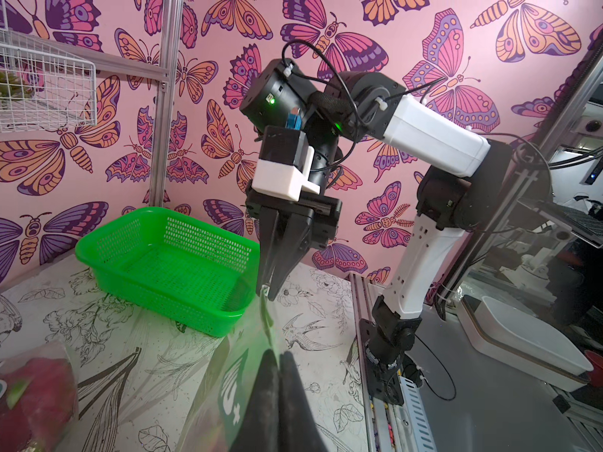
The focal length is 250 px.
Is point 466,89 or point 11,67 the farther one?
point 466,89

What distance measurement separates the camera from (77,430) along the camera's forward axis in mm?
317

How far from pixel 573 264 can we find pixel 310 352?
54.14 inches

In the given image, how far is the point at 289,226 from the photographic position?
245mm

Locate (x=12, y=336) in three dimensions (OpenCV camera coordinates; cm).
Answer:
(-47.0, 17.0, 37.3)

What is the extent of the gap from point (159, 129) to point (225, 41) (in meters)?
0.320

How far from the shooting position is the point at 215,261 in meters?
0.680

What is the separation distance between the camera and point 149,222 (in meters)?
0.639

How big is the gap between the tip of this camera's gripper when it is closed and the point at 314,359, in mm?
504

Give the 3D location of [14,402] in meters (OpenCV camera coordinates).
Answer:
(-0.305, 0.176, 0.245)

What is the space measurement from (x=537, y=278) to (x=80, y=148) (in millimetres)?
1742

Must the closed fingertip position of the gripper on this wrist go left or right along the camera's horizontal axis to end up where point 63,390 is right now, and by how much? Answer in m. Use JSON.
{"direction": "left", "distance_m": 0.286}

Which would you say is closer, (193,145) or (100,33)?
(100,33)

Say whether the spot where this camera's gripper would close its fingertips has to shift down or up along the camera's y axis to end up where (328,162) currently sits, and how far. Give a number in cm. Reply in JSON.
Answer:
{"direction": "up", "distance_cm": 11.8}

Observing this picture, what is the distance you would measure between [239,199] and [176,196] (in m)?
0.234

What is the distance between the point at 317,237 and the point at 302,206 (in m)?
0.052

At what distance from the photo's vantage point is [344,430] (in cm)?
45.1

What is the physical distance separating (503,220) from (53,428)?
3.273ft

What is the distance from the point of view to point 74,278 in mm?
503

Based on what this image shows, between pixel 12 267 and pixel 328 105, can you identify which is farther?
pixel 12 267

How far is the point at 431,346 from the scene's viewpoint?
71.4 centimetres

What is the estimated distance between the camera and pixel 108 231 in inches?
20.53

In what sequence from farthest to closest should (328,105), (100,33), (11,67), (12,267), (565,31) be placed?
(565,31)
(100,33)
(12,267)
(11,67)
(328,105)

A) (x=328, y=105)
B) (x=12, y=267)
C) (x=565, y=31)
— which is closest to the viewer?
(x=328, y=105)

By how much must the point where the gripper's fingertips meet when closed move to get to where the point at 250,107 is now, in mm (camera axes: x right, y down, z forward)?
(-45, -163, 160)

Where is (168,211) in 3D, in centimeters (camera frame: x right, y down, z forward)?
(-36.2, -3.8, 65.6)

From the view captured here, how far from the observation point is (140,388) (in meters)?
0.384
